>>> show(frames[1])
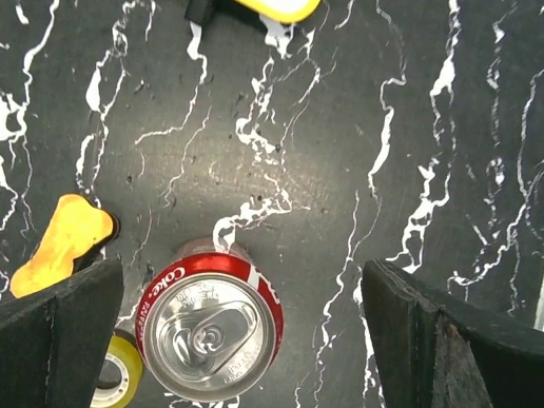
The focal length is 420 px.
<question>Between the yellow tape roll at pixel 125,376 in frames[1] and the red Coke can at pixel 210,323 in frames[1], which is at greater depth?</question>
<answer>The yellow tape roll.</answer>
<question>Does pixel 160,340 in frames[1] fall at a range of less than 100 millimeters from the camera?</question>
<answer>No.</answer>
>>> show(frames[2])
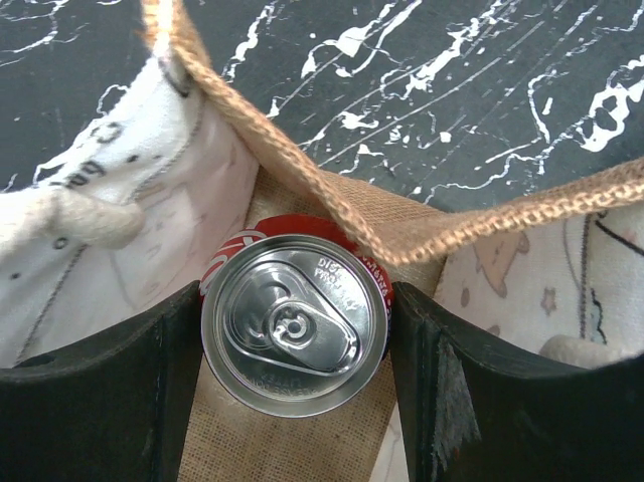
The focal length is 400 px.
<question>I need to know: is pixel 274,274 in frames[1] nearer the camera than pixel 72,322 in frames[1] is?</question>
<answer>No.</answer>
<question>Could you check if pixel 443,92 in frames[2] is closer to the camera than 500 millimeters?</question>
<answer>Yes.</answer>
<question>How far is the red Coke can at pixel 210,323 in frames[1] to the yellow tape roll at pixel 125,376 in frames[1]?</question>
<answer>130 millimeters.</answer>
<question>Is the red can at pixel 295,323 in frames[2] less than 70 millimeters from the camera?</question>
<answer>No.</answer>
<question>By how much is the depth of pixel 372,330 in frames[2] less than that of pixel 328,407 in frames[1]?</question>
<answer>177 millimeters.</answer>
